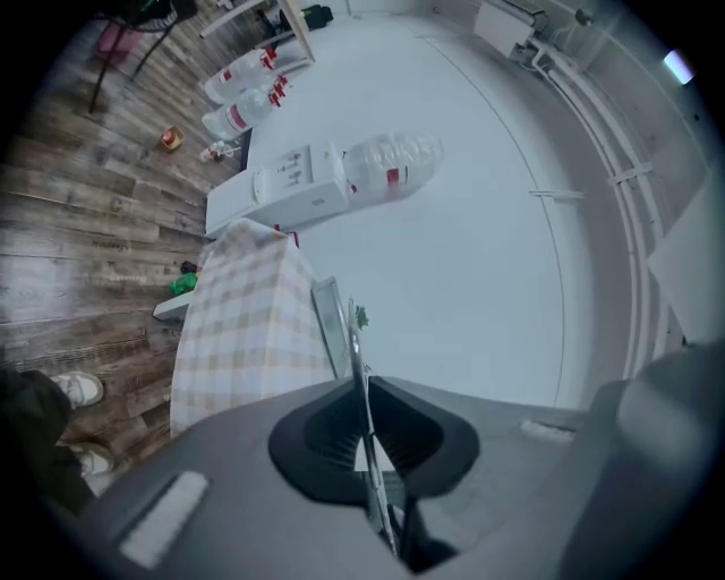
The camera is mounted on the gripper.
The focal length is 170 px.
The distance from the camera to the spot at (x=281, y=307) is 0.298 m.
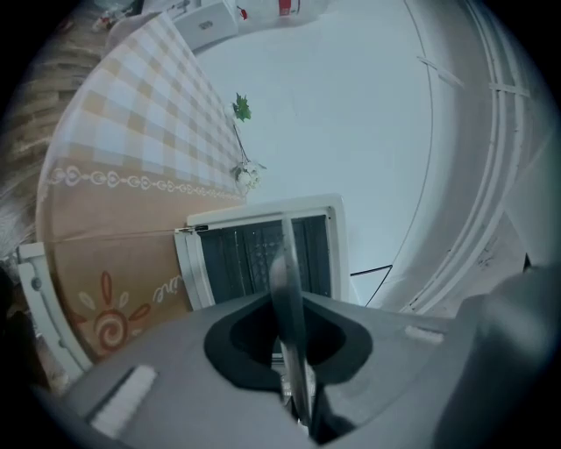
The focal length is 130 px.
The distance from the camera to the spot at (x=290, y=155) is 0.706 m.
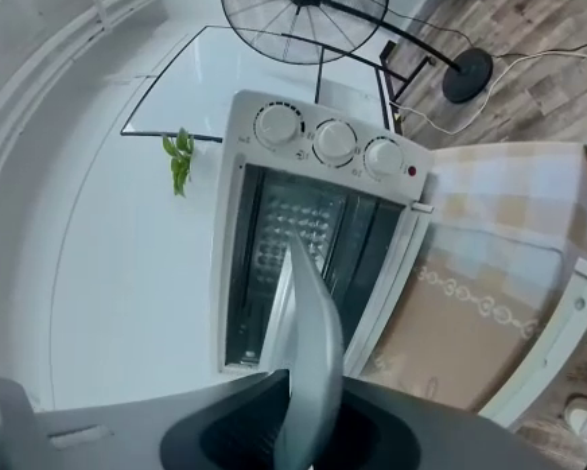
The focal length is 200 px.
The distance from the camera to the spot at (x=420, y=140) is 1.275 m.
